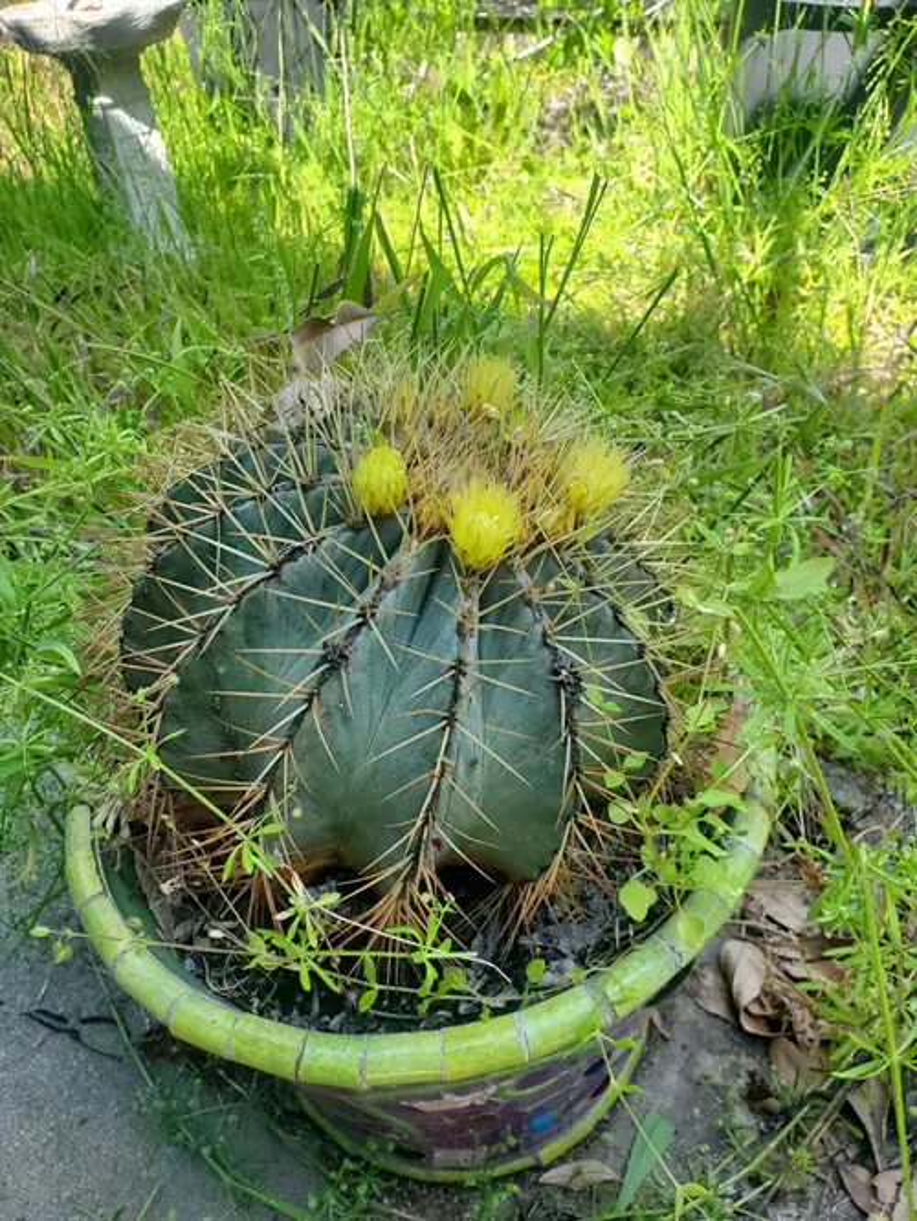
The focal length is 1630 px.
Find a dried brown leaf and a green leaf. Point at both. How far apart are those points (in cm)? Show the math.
Dried brown leaf: at (765, 994), depth ≈ 107.1 cm
Green leaf: at (644, 1155), depth ≈ 97.9 cm
Gap across the image ≈ 11.8 cm
Depth gap = 107.1 - 97.9 = 9.2 cm
Distance = √(gap across the image² + depth gap²) = √(11.8² + 9.2²) = 15.0 cm
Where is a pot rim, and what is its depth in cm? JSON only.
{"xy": [441, 1044], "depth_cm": 82.2}
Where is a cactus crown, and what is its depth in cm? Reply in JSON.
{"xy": [402, 638], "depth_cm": 84.3}
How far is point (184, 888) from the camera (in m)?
0.919
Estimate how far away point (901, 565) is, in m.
1.275
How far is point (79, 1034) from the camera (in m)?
1.077
